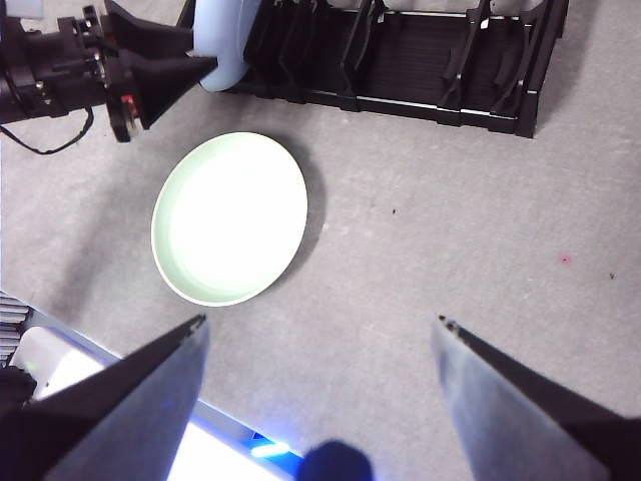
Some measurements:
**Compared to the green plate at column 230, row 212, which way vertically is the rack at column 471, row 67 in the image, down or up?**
Up.

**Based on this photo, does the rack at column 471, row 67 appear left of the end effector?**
No.

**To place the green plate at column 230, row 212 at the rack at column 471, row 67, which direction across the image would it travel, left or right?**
Right.

